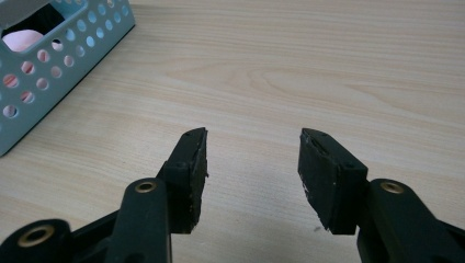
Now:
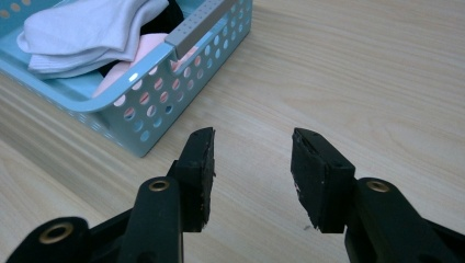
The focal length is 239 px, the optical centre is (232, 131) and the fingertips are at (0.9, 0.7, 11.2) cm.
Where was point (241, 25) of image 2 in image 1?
[118, 16]
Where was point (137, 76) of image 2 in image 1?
out of view
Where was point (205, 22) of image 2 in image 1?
out of view
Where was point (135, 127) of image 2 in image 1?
out of view
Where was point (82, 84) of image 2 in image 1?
out of view
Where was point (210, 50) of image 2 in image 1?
[75, 36]
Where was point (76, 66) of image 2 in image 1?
out of view
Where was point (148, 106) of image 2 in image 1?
out of view
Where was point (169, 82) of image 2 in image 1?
[13, 63]
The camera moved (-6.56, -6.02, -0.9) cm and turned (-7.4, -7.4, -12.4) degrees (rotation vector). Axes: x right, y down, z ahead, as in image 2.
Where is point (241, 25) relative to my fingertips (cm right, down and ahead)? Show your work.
In image 1: (118, 16)
Lens distortion: small
Without the rotation = (118, 16) rotated by (7.4, 7.4, 12.4) degrees = (177, -38)
Shift in x = 177 - 241 = -64 px
Pixels from centre = 177 - 232 = -55 px
Depth = (focal length × move right - pixels from centre × move ahead) / shift = (239 × (-6.56) - (-55) × (-0.9)) / (-64) = (-1567.84 - 49.5) / (-64) = -1617.34 / (-64) = 25.3 cm
Right of the camera = (x - centre x) × depth / focal length = (241 - 232) × 25.3 / 239 = 1.0 cm
Down from the camera = (y - centre y) × depth / focal length = (25 - 131) × 25.3 / 239 = -11.2 cm
Offset = (right, down, depth) - fingertips = (1.0, -11.2, 25.3) - (0.9, 0.7, 11.2) = (0.1, -11.9, 14.1) cm
If I closed now, would that point be between the fingertips? no
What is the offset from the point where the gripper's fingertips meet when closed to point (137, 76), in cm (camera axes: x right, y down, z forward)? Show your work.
In image 1: out of view, so can't triangulate
Depth by eye ≈ 13.6 cm
Right of the camera = (x - centre x) × depth / focal length = (137 - 232) × 13.6 / 239 = -5.4 cm
Down from the camera = (y - centre y) × depth / focal length = (76 - 131) × 13.6 / 239 = -3.1 cm
Offset = (right, down, depth) - fingertips = (-5.4, -3.1, 13.6) - (0.9, 0.7, 11.2) = (-6.3, -3.8, 2.4) cm
If I closed now, would that point be between the fingertips? no
